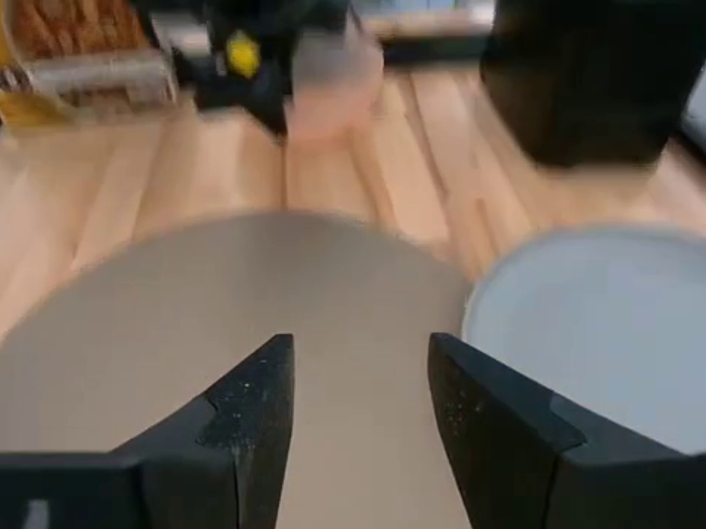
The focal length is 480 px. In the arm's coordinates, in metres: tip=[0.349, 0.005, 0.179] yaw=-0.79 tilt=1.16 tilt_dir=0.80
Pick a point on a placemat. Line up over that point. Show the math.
Placemat: pixel (223, 324)
Going straight down, the gripper lands: below the picture
Gap right in the picture ≈ -0.091 m
Gap up in the picture ≈ 0.157 m
Picture right, in the arm's axes = (cos(yaw), sin(yaw)) = (cos(-0.79), sin(-0.79)) = (0.704, -0.710)
Picture up, in the arm's axes = (-sin(yaw), cos(yaw)) = (0.710, 0.704)
Move = gap right * picture right + gap up * picture up = -0.091 * (0.704, -0.710) + 0.157 * (0.710, 0.704) = (0.047, 0.175) m
Target = tip + move = (0.349, 0.005) + (0.047, 0.175) = (0.396, 0.180) m
Distance to move = sqrt(0.047^2 + 0.175^2) = 0.181 m
Lined up before moving (within 0.02 m)? 0.181 >= 0.02, so no
